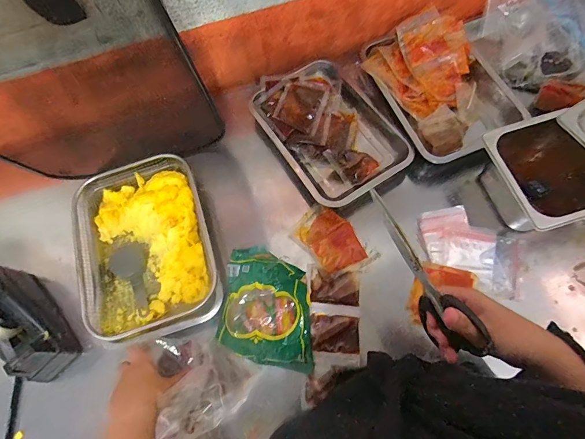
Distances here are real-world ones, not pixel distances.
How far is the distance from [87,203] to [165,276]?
196mm

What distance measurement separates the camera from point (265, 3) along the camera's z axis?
61.2cm

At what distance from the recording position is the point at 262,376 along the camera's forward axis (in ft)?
1.779

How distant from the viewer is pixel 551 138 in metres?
0.567

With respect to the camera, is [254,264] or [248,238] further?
[248,238]

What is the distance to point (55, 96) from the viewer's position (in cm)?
66.5

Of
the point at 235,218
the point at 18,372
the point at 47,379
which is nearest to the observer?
the point at 18,372

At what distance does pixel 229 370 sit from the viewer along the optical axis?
0.534m

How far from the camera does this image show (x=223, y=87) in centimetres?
76.3

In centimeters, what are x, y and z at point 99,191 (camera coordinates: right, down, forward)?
(-34.6, -5.0, 63.4)

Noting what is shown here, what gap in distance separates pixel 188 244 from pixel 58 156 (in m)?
0.389

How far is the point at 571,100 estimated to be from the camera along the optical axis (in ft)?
2.098

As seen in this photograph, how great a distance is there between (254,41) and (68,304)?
606mm

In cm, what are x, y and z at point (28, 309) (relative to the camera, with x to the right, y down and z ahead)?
(-40.7, 13.9, 54.5)

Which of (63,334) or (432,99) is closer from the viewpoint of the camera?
(63,334)

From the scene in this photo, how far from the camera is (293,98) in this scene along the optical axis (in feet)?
2.219

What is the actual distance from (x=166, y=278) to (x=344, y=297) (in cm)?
29.9

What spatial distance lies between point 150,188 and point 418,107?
0.518m

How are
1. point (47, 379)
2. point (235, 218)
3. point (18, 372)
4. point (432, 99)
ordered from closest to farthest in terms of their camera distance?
point (18, 372) → point (47, 379) → point (432, 99) → point (235, 218)

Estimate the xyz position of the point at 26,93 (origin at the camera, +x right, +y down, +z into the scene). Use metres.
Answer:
(-0.492, -0.234, 0.655)

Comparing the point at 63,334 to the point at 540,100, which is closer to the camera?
the point at 63,334

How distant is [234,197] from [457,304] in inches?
20.59

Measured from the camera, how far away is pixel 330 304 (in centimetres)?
57.3
